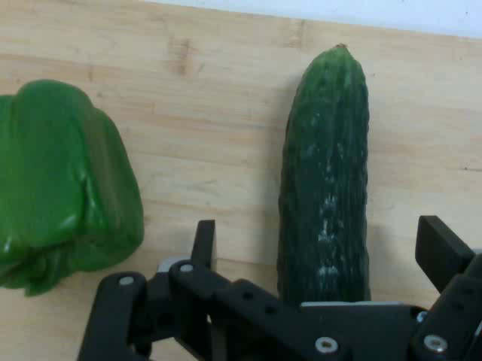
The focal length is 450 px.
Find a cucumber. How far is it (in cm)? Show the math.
Location: (324, 180)
Endpoints: (281, 175), (367, 174)
Size in pixels = √((367 − 281)² + (175 − 174)²) = 86 px
Physical size ≈ 3.8 cm
Distance = focal length × physical size / size in pixels = 450 × 3.8 / 86 = 19.9 cm
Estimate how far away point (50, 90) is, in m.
0.19
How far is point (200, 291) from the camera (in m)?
0.12
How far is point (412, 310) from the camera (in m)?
0.12
